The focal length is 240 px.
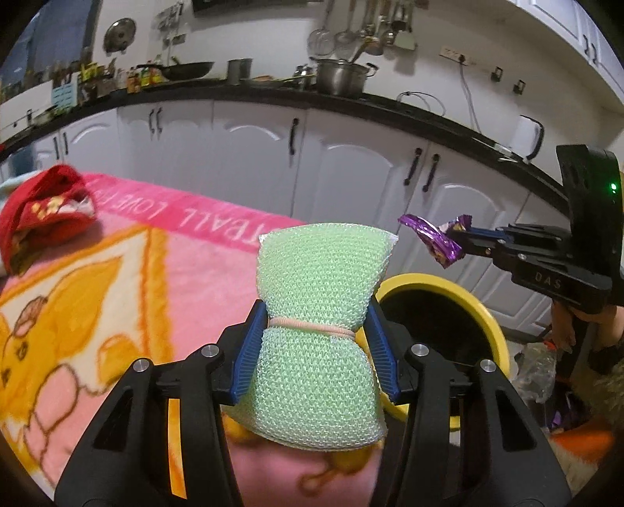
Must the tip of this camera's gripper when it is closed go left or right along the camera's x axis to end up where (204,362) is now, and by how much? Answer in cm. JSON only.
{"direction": "left", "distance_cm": 3.6}

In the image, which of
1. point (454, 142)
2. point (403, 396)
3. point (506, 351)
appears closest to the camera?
point (403, 396)

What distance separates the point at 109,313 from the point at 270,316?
0.696ft

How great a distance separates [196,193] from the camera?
103.3cm

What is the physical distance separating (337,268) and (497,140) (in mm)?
1341

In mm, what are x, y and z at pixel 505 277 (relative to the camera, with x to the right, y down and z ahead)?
(762, 116, 711)

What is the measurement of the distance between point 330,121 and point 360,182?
21.9 cm

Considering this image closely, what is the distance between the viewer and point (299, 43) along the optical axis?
0.936 meters

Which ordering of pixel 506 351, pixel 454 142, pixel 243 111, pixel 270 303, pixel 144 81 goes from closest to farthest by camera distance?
pixel 270 303 → pixel 506 351 → pixel 454 142 → pixel 243 111 → pixel 144 81

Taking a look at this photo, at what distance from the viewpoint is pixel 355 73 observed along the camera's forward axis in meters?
0.794

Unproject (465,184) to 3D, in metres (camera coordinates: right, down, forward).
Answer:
(0.476, -0.197, 0.613)

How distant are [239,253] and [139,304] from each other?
14.1 centimetres

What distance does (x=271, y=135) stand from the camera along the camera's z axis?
2.474 feet

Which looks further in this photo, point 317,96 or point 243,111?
point 243,111

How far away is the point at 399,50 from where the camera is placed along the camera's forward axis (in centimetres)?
81.6

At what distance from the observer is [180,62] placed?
114.9cm

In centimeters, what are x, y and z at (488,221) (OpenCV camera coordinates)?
(59.0, -8.7, 63.8)

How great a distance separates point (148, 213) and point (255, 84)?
679 mm

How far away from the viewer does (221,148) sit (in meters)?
0.847

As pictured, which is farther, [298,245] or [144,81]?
[144,81]

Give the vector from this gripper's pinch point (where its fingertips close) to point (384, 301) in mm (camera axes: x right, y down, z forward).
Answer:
(116, 49, 231)

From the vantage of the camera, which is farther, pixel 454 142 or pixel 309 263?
pixel 454 142

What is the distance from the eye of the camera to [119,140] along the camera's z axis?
1013mm

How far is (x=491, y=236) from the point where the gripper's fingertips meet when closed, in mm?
148

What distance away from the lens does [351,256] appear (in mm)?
118

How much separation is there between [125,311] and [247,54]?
1.485 meters

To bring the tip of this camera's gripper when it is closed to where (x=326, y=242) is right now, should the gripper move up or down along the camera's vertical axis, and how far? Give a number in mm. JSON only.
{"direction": "up", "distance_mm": 37}
